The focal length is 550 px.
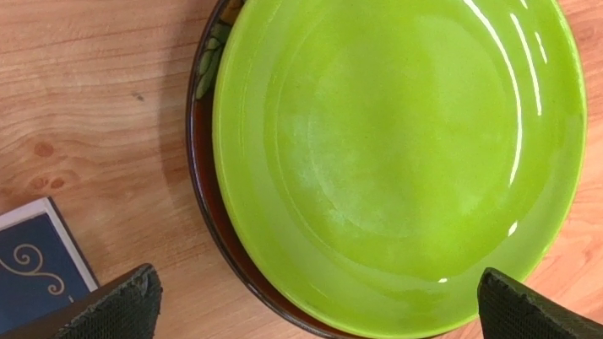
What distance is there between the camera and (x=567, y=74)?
21.4cm

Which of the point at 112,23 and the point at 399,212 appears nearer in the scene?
the point at 112,23

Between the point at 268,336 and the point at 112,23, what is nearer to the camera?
the point at 112,23

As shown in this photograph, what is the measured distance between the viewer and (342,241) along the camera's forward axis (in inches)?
7.79

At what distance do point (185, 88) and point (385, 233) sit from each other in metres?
0.089

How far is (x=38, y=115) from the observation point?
176 millimetres

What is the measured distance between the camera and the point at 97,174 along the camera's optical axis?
18.2 centimetres

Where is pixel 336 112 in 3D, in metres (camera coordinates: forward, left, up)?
(0.196, -0.013, 0.020)

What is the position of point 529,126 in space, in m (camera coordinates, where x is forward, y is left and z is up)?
(0.219, -0.092, 0.017)

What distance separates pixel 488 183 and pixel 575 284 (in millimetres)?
88

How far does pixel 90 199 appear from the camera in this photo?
0.598 feet

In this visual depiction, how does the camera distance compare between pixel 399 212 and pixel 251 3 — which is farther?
pixel 399 212

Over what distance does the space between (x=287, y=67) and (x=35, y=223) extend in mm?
91

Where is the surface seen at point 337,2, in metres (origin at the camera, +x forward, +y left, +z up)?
(0.190, -0.012, 0.056)

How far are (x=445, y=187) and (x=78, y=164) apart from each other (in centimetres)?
13.2

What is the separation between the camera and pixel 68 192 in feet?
0.590

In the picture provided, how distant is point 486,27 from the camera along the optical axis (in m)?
0.209

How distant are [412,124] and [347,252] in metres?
0.054

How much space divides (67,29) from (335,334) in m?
0.135

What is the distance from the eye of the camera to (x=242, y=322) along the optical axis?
20.2 centimetres

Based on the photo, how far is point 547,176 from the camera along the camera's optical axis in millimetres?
218
